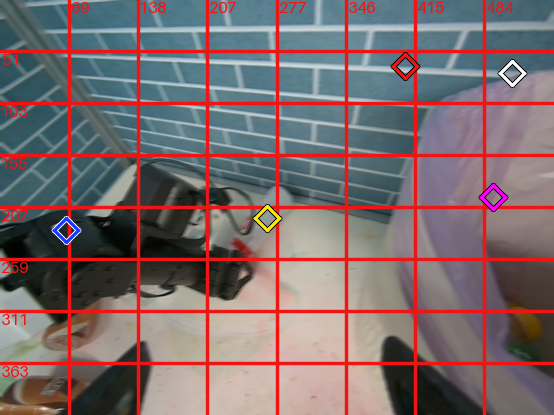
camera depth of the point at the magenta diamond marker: 271 mm
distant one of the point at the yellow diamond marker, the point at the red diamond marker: The point at the yellow diamond marker
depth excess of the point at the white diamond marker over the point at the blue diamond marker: 107 mm
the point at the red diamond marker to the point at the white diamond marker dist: 104 mm
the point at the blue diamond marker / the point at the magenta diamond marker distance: 411 mm
